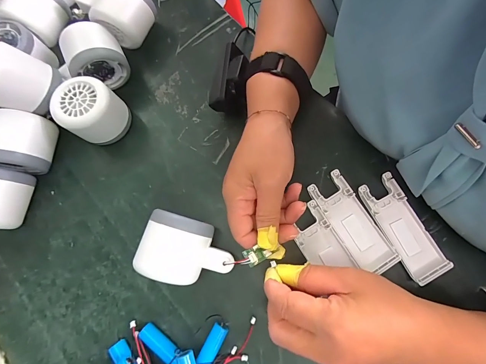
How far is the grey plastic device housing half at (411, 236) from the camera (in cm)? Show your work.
Edge pixels: (364, 184), (431, 281)
True span ≈ 12.0 cm
Span in pixels = √((431 − 364)² + (281 − 184)²) = 118 px
Focal length ≈ 270 px
Distance from the camera = focal length × true span ÷ span in pixels = 270 × 12.0 ÷ 118 = 27.5 cm
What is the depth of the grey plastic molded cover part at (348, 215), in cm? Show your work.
Edge pixels: (330, 173), (394, 264)
True span ≈ 11.4 cm
Span in pixels = √((394 − 330)² + (264 − 173)²) = 111 px
Distance from the camera = focal length × true span ÷ span in pixels = 270 × 11.4 ÷ 111 = 27.7 cm
